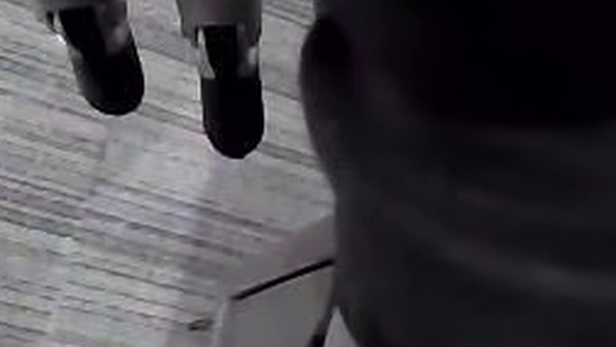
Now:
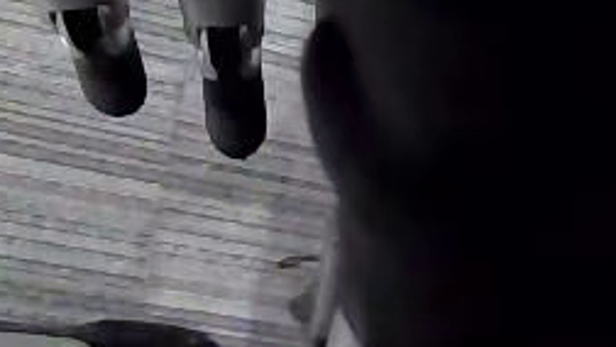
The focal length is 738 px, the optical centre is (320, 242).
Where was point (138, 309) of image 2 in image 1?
out of view
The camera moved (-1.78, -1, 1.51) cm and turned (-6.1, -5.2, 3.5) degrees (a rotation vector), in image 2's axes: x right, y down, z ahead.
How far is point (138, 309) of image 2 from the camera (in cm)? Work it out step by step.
Match in image 1: out of view, so can't triangulate
Depth by eye ~ 57.4 cm
